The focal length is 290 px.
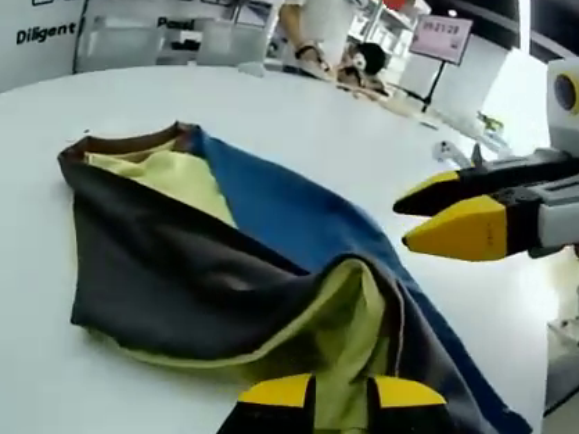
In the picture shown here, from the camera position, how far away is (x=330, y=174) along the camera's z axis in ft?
1.23

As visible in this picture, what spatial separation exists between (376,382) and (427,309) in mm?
133

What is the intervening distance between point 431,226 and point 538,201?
54 millimetres

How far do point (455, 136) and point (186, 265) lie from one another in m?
1.46

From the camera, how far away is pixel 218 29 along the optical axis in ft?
6.11

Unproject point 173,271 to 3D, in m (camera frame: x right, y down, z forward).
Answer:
(-0.069, 0.030, 0.161)

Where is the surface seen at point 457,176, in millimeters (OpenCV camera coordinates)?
(102, -27, 159)

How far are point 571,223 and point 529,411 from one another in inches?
6.37

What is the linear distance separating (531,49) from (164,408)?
6.08 meters

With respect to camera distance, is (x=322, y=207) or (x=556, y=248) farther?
(x=322, y=207)

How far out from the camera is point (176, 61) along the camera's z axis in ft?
5.82

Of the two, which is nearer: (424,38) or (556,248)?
(556,248)

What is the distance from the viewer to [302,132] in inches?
19.67

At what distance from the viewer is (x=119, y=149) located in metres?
0.27

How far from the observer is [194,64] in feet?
5.77

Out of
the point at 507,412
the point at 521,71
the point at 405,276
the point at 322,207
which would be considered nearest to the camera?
the point at 507,412

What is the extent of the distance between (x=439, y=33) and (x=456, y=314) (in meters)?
2.15

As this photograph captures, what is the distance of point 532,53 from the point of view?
3.25 m

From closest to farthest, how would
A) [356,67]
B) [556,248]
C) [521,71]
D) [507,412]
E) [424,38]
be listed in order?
[556,248], [507,412], [356,67], [424,38], [521,71]

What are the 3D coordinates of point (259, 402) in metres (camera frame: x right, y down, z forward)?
(-0.011, 0.055, 0.076)

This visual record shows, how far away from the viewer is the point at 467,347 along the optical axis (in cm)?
17.9

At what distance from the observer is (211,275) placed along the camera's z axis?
0.16m
